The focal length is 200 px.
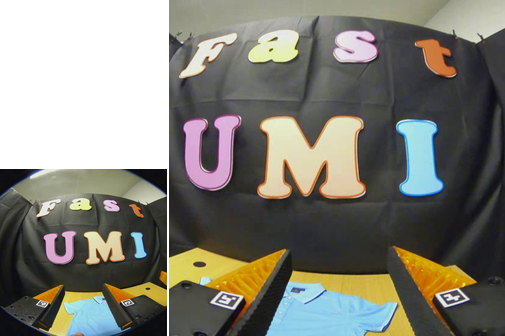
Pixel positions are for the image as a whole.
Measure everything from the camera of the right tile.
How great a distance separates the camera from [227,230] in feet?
1.97

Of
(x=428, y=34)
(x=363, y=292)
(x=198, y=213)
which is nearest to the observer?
(x=363, y=292)

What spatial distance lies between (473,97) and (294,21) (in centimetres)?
100.8

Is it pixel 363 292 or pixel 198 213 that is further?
pixel 198 213

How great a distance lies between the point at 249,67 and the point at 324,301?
0.96 meters

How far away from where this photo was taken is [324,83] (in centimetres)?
68.4

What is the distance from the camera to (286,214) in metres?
0.60

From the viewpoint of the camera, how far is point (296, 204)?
1.981 ft

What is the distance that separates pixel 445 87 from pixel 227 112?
911 mm

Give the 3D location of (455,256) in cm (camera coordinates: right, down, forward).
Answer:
(50.3, 43.0, 62.7)

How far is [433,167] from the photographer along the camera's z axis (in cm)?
63.2

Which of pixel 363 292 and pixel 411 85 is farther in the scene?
pixel 411 85

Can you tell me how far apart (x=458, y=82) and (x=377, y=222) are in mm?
813

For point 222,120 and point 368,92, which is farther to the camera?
point 368,92

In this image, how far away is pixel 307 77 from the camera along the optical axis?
0.68 metres

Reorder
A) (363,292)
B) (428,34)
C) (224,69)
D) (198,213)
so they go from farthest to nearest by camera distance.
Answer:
(428,34) > (224,69) > (198,213) > (363,292)

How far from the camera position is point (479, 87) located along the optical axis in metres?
0.71

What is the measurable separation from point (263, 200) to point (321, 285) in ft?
1.21

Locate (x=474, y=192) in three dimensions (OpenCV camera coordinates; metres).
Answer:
(0.555, 0.117, 0.636)

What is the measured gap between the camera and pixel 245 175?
0.61m

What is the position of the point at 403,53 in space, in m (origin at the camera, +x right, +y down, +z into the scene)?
(0.318, -0.630, 0.741)

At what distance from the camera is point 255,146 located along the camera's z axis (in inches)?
24.40

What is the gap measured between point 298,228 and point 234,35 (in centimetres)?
112.8
